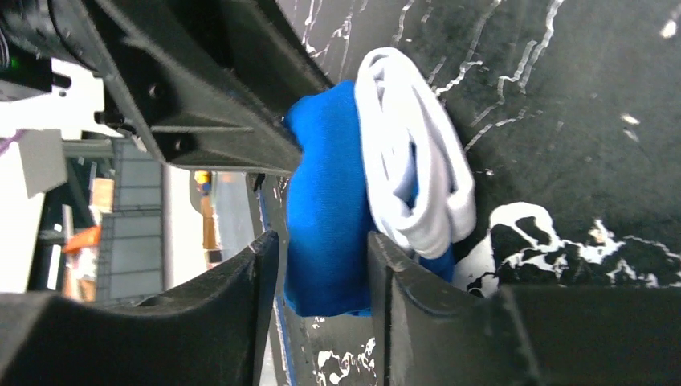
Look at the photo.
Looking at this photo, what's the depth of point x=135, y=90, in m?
0.146 m

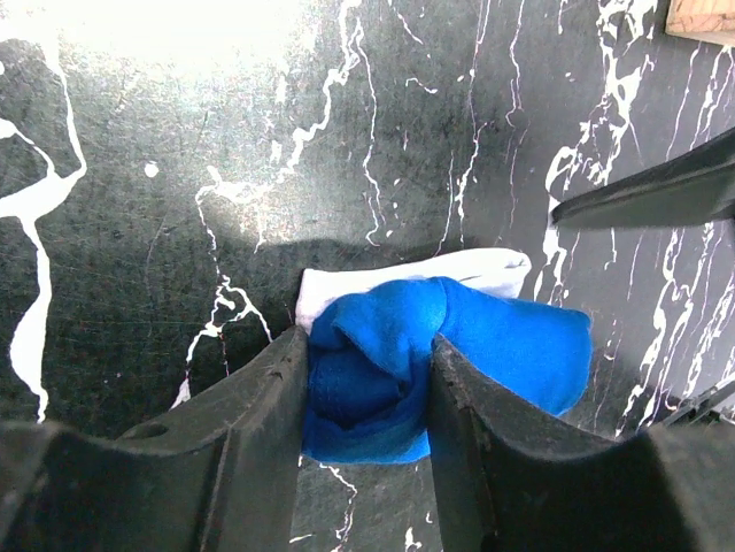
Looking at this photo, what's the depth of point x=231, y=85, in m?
0.119 m

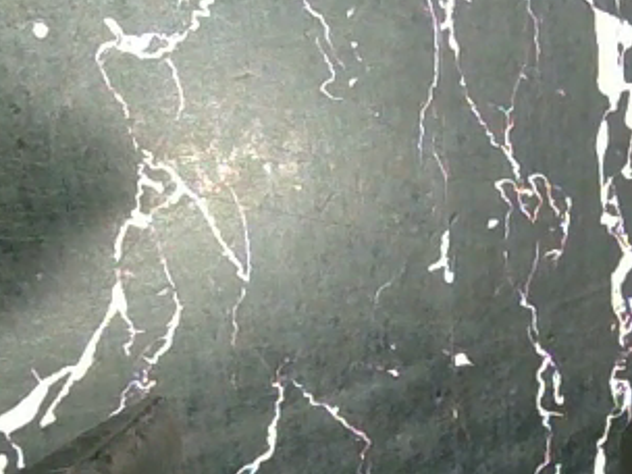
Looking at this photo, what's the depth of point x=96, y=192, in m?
0.204 m

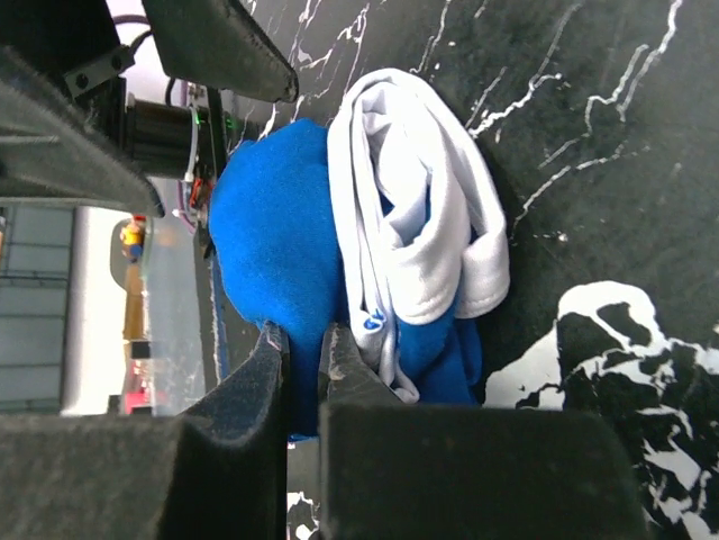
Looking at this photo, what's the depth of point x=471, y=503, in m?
0.030 m

